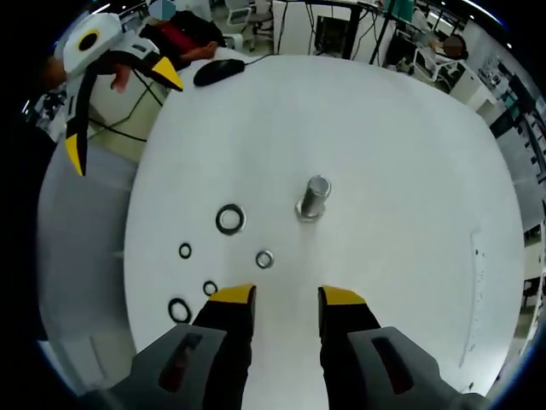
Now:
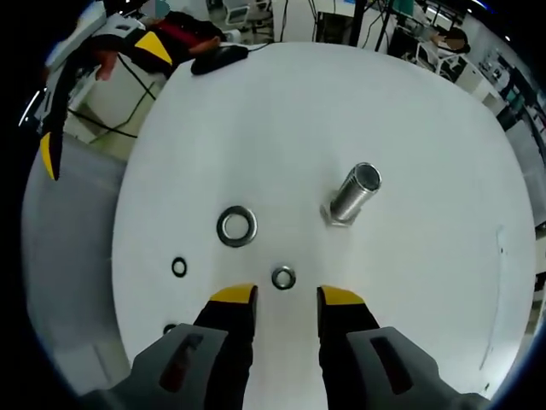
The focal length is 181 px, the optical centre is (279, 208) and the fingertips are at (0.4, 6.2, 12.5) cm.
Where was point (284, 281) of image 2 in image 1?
[264, 262]
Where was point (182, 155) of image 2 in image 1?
[187, 161]
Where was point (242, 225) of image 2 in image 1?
[235, 218]
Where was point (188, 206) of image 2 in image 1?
[193, 203]
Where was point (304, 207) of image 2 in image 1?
[283, 206]
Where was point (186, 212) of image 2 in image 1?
[191, 207]
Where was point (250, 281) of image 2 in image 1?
[245, 273]
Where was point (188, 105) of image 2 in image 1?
[191, 116]
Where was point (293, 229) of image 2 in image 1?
[273, 222]
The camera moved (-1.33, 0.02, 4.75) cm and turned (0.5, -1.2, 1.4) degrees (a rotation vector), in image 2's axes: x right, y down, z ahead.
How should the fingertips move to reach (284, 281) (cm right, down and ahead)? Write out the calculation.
Match in image 1: (264, 262)
Lens distortion: too large to triangulate
Depth by eye ≈ 13.5 cm
Right of the camera ≈ 0.4 cm
Down from the camera ≈ 5.7 cm
From the fingertips = (right, down, depth) − fingertips = (0.4, 5.7, 13.5) − (0.4, 6.2, 12.5) = (0.0, -0.5, 1.0) cm
Between the fingers? maybe
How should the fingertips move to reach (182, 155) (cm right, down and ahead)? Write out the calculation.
Match in image 1: (187, 161)
Lens distortion: too large to triangulate
Depth by eye ≈ 17.8 cm
Right of the camera ≈ -11.0 cm
Down from the camera ≈ -6.1 cm
From the fingertips = (right, down, depth) − fingertips = (-11.0, -6.1, 17.8) − (0.4, 6.2, 12.5) = (-11.4, -12.3, 5.3) cm
Between the fingers? no
